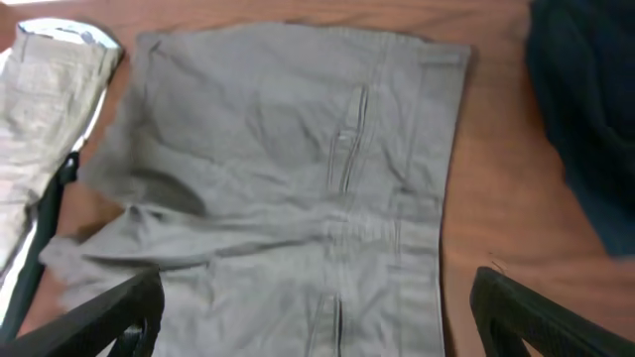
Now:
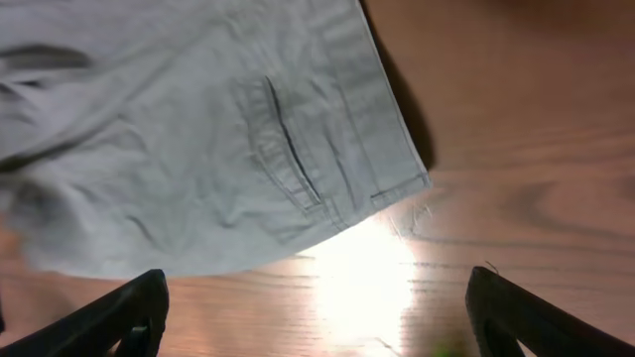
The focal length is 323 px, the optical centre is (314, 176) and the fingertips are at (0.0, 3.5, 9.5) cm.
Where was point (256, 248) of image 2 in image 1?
out of view
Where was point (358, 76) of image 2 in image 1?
[420, 343]
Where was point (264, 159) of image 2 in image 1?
out of view
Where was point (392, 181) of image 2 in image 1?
out of view
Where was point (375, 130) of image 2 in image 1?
out of view
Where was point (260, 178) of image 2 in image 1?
out of view
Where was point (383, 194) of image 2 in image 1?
out of view
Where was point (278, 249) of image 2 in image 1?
out of view
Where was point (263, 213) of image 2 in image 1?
out of view
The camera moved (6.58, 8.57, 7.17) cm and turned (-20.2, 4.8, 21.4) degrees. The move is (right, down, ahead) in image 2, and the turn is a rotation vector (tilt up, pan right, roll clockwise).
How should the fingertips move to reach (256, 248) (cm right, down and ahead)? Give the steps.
Match in image 1: out of view, so can't triangulate
Estimated depth ≈ 30.3 cm
Right of the camera = (x - centre x) * depth / focal length = (256 - 314) * 30.3 / 323 = -5.4 cm
Down from the camera = (y - centre y) * depth / focal length = (248 - 176) * 30.3 / 323 = 6.8 cm
Offset = (right, down, depth) - fingertips = (-5.4, 6.8, 30.3) - (0.0, 3.5, 9.5) = (-5.4, 3.3, 20.8) cm
Between the fingers? no
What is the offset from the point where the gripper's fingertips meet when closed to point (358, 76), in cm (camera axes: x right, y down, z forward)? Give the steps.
Match in image 1: (420, 343)
Lens distortion: small
Without the rotation = (420, 343) rotated by (20.2, -4.8, -21.4) degrees = (411, 178)
Disparity in y = 178 - 76 = 102 px
Pixels from centre = 178 - 176 = 2 px
Depth = (focal length * move down - pixels from centre * move ahead) / disparity = (323 * 8.57 - 2 * 7.17) / 102 = (2768.11 - 14.34) / 102 = 2753.77 / 102 = 27.0 cm
Right of the camera = (x - centre x) * depth / focal length = (358 - 314) * 27.0 / 323 = 3.7 cm
Down from the camera = (y - centre y) * depth / focal length = (76 - 176) * 27.0 / 323 = -8.4 cm
Offset = (right, down, depth) - fingertips = (3.7, -8.4, 27.0) - (0.0, 3.5, 9.5) = (3.7, -11.9, 17.5) cm
Between the fingers? no
